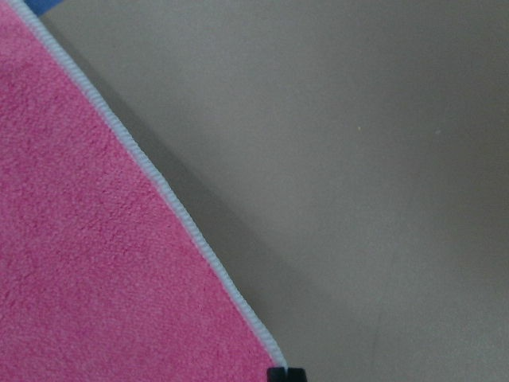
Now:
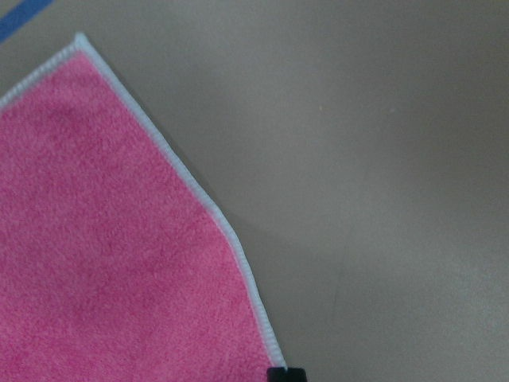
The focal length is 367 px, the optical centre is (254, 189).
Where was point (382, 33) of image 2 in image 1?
out of view
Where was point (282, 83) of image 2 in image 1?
[296, 41]
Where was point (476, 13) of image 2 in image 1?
out of view
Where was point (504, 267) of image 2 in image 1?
out of view
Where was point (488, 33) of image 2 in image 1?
out of view
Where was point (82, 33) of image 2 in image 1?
out of view
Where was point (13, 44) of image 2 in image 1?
out of view
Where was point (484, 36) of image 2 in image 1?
out of view
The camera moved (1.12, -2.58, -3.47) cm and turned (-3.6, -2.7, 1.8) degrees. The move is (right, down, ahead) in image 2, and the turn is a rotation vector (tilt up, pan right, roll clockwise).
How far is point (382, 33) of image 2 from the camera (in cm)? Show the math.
Match in image 1: out of view, so can't triangulate
Depth by eye ~ 21.5 cm
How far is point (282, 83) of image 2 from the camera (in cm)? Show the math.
Match in image 1: (296, 41)
Lens distortion: small
Corrected for the turn = (296, 41) rotated by (3.6, 2.7, -1.8) degrees = (310, 11)
Disparity in y = 11 - 83 = -72 px
Pixels from centre = 11 - 189 = -178 px
Depth = (focal length * move down - pixels from centre * move ahead) / disparity = (367 * (-2.58) - (-178) * (-3.47)) / (-72) = (-946.86 - 617.66) / (-72) = -1564.52 / (-72) = 21.7 cm
